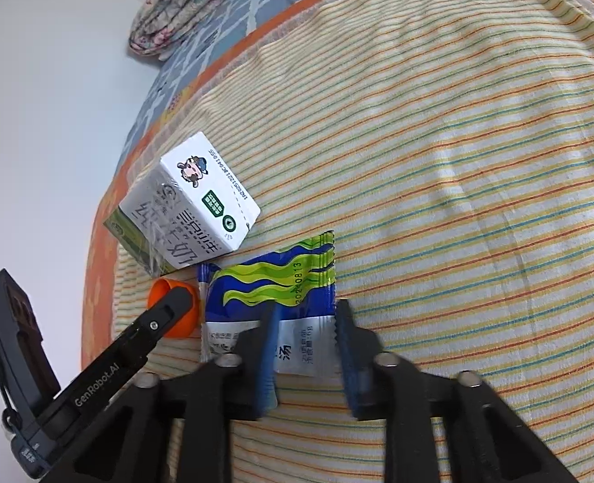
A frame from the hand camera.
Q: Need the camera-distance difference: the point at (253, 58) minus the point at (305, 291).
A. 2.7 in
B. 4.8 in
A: B
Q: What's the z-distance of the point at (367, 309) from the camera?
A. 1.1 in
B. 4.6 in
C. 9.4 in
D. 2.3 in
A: B
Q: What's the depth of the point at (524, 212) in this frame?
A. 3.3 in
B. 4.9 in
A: A
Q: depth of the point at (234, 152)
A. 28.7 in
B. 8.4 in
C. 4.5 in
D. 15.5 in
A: B
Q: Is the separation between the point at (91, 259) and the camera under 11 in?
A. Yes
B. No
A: B
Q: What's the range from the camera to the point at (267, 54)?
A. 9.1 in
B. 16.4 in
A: A
